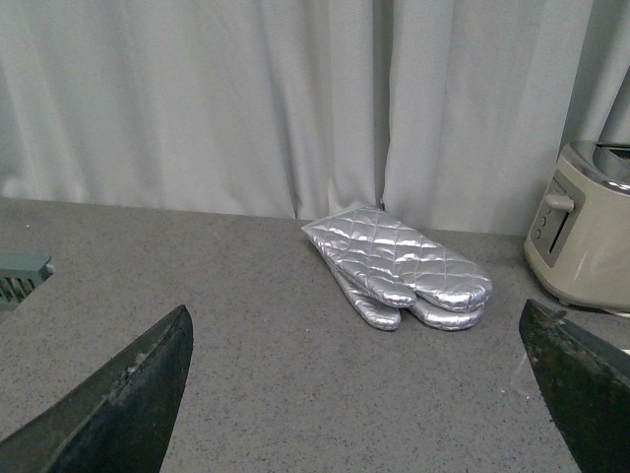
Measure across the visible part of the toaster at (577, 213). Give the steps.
True size ~ 22.1 cm
Edge pixels: (577, 141), (577, 304)
Apparent size = 304 - 141 = 163 px
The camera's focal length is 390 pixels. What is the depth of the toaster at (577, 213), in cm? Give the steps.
Distance from the camera = focal length * true size / apparent size = 390 * 22.1 / 163 = 52.9 cm
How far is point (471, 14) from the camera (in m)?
0.512
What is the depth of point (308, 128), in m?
0.628
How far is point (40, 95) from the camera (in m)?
0.629
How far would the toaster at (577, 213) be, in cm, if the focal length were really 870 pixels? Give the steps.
Distance from the camera = focal length * true size / apparent size = 870 * 22.1 / 163 = 118.0 cm
